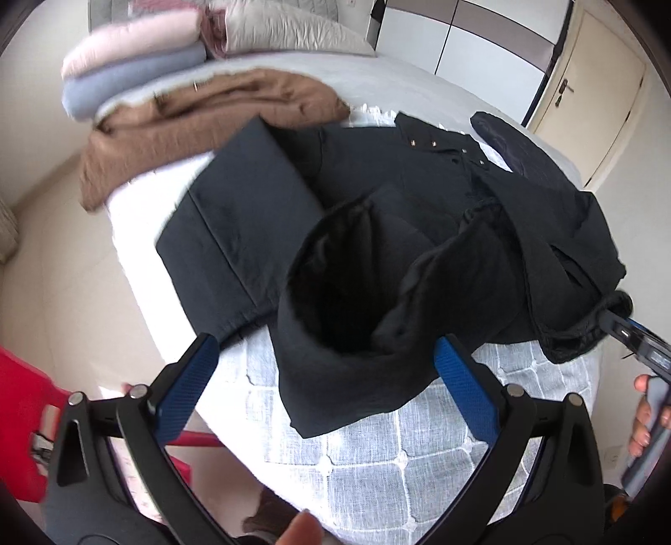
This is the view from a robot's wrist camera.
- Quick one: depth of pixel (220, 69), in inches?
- About 28.8 in.
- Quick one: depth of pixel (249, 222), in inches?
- About 9.7 in.
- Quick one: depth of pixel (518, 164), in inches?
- About 20.6 in.
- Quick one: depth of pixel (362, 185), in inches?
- About 13.3 in.
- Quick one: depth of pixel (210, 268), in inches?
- About 8.6 in.
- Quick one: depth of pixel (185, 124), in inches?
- About 13.9 in.
